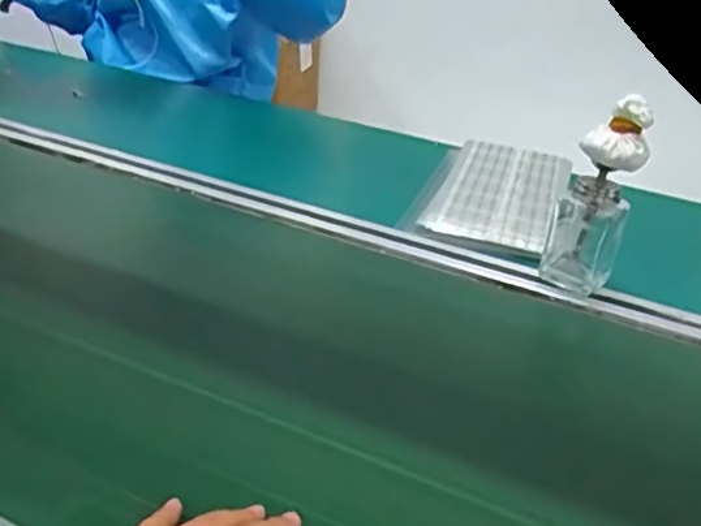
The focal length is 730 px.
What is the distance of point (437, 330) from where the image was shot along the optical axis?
2.080ft

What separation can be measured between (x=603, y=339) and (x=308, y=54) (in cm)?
204.6

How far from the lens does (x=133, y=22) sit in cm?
142.5

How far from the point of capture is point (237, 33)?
1334mm

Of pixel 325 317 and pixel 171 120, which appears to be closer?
pixel 325 317

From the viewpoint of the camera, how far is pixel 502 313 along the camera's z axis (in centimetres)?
66.0

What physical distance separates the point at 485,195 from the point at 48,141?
1.783ft

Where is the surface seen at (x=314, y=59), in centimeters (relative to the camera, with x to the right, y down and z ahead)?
(-12.3, -70.0, 250.4)

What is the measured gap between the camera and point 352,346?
0.604m

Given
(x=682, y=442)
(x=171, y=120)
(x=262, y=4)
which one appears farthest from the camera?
(x=171, y=120)

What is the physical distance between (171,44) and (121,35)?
5.31 inches

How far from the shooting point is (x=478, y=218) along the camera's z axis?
2.464 feet

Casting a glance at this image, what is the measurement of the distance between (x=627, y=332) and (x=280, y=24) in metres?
0.921

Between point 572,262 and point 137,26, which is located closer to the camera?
point 572,262

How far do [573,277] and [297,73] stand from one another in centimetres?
200.2

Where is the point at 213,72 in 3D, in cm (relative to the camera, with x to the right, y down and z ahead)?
(-25.1, -34.8, 133.1)

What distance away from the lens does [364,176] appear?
4.783ft

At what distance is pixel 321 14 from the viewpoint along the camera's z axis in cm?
115.5

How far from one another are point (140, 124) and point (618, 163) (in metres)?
1.036

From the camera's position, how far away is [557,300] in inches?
26.19

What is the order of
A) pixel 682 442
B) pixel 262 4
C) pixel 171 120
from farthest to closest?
pixel 171 120
pixel 262 4
pixel 682 442

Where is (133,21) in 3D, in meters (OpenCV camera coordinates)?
(-0.424, -0.472, 1.425)

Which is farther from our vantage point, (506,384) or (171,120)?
(171,120)
